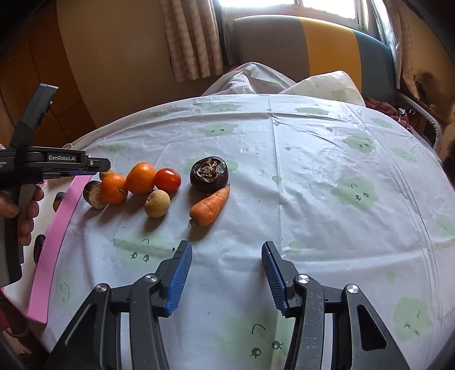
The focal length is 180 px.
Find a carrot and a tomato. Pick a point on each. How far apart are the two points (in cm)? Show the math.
Carrot: pixel (204, 212), depth ~ 14.5 cm
Tomato: pixel (168, 180), depth ~ 18.0 cm
Difference across the image ~ 5.4 cm
Depth difference = 18.0 - 14.5 = 3.5 cm
Straight-line distance = sqrt(difference across the image**2 + depth difference**2) = sqrt(5.4**2 + 3.5**2) = 6.4 cm
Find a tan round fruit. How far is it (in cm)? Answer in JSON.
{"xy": [158, 201], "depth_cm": 15.8}
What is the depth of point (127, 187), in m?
0.180
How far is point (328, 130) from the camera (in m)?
0.235
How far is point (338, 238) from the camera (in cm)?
12.5
